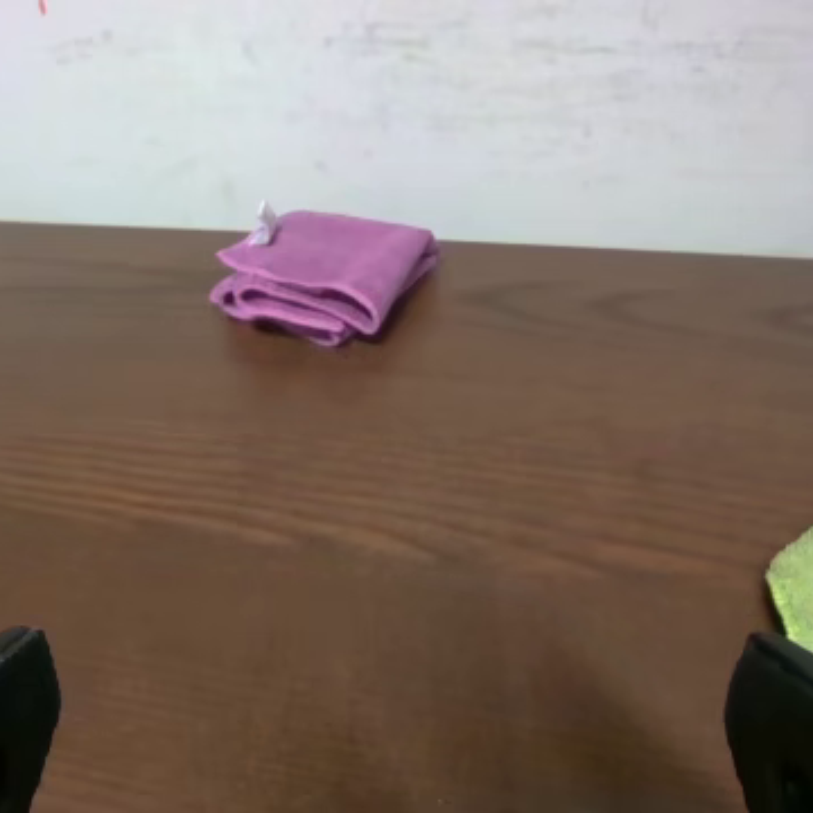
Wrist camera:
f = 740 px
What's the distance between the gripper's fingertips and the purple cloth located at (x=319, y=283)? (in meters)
My estimate: 0.375m.
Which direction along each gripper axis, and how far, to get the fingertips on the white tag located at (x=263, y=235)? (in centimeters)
The hand-frame displacement from the fingertips to the white tag located at (x=263, y=235) is 8.6cm to the left, 4.3cm down and 43.0cm forward.
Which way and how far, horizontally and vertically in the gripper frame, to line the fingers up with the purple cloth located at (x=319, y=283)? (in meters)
The gripper should go 0.042m to the left and 0.058m down.
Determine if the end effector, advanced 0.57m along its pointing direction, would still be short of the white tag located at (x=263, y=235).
No
